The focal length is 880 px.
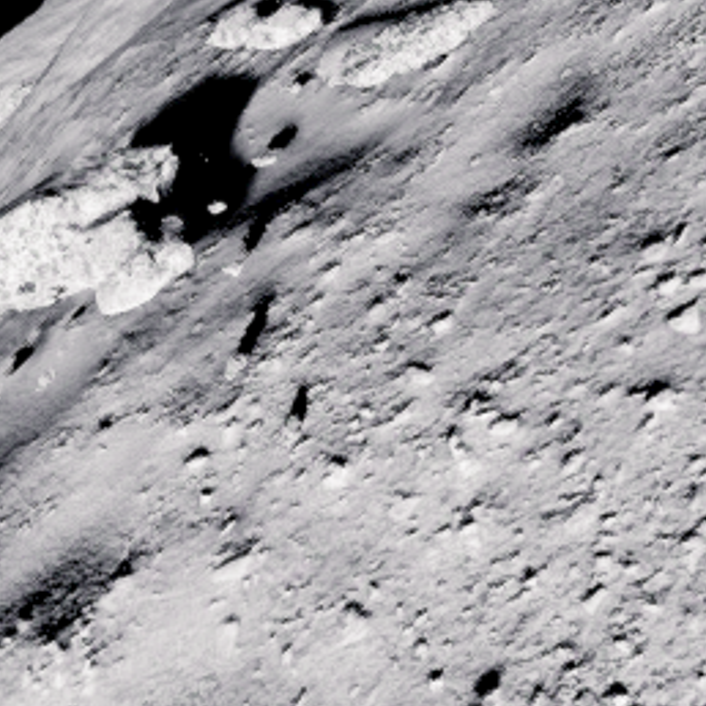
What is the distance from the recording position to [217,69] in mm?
6370

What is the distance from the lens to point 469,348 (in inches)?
101

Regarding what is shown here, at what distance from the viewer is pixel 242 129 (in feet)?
16.4

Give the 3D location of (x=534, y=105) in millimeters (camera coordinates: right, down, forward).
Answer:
(682, -944, 3209)

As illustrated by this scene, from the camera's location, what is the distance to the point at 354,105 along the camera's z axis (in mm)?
4235

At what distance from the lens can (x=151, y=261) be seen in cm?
349

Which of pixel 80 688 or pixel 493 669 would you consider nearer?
pixel 493 669

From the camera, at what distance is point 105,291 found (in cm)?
354

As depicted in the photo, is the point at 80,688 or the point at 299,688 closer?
the point at 299,688

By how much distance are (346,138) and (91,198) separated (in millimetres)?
1214

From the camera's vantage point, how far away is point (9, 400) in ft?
14.2

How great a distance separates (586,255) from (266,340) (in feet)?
4.09

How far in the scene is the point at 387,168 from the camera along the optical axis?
11.7 ft

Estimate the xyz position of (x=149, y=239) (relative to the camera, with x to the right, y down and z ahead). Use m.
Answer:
(-0.85, -0.49, 3.59)

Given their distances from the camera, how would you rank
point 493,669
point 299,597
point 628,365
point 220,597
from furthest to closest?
point 220,597 > point 299,597 > point 628,365 > point 493,669

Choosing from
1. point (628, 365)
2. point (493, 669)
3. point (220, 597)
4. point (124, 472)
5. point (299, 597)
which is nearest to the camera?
point (493, 669)

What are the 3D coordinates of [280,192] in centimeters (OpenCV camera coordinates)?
(-35, -77, 406)

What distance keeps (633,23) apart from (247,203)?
6.40 feet

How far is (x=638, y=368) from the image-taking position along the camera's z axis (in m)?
2.16

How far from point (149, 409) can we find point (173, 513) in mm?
644

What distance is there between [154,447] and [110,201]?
4.19ft

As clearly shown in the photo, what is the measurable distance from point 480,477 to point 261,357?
118 cm

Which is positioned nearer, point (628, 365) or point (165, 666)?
point (628, 365)
